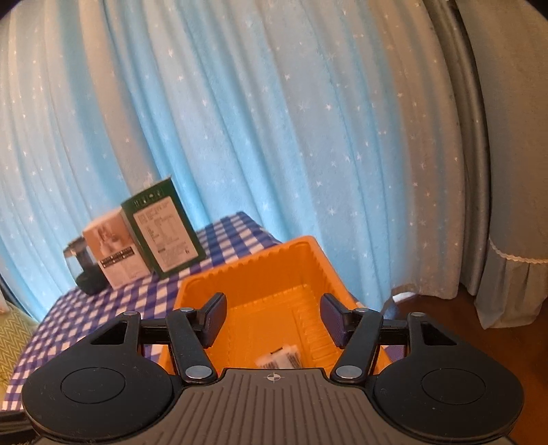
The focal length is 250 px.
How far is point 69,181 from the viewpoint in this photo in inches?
29.37

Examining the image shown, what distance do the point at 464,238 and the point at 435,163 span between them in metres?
0.392

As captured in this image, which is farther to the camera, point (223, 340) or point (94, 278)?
point (94, 278)

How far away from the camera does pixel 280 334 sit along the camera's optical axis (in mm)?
309

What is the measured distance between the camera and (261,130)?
777mm

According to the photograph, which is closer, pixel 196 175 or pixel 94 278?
pixel 94 278

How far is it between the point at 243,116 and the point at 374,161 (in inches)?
18.86

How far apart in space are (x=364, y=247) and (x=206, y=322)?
2.976 feet

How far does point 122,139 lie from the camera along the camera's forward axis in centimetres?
65.1

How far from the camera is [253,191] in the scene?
86.7 centimetres

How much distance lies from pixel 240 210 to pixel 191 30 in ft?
2.144

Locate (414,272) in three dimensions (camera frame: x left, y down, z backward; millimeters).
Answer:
(-688, 174, -1103)

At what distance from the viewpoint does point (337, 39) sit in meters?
0.642

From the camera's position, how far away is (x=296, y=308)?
0.343m

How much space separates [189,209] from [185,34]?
0.599m

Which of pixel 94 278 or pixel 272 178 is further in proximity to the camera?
pixel 272 178

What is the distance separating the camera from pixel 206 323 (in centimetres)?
9.5

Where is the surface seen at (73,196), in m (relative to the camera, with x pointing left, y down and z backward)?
(0.778, -0.158, -0.770)

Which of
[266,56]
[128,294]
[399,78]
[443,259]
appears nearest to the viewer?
[128,294]

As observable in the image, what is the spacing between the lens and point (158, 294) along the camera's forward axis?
19.38 inches

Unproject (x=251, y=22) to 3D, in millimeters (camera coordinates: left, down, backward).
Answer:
(68, -677, -595)

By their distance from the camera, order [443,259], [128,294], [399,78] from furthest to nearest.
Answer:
[443,259]
[399,78]
[128,294]

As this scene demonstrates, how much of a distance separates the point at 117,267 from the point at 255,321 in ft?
1.490
